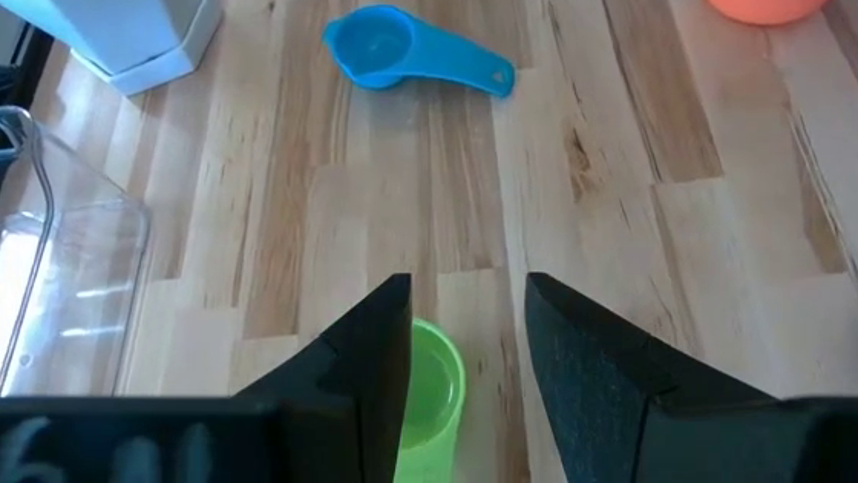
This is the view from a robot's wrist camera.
Gripper needs to face the blue measuring cup near [386, 46]. What's the shift across and up/down, in m? Roughly is fine. Number only. Use signs: + is right and up. [-0.04, 0.04]
How far forward along the gripper's axis does the blue measuring cup near [386, 46] sit relative to the gripper's fingertips, in m? Roughly is fine. Number only. 0.28
My hand camera: how far up or down to the green cup near [437, 374] from my aim, in m? Roughly is fine. Number only. Count up as positive. -0.13
Along the gripper's pointing direction, how far is the fingertip plane from the green cup near [437, 374], in m? Roughly is fine. Number only. 0.13
